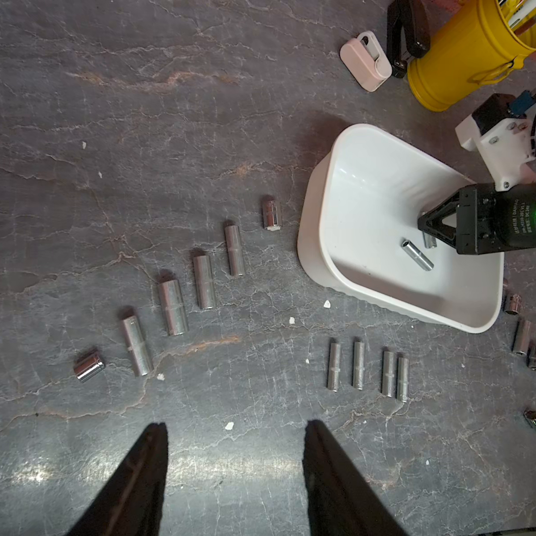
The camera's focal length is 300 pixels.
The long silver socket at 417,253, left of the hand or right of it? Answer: right
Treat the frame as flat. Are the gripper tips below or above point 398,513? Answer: Above.
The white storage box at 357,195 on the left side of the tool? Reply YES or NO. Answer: NO.
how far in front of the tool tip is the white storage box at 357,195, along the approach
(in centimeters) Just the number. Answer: 30.6
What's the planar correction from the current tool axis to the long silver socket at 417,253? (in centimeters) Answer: right 23.2 and down 7.1
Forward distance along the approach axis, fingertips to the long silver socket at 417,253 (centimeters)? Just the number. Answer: 28.6
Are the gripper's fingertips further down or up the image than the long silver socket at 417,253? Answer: Down.
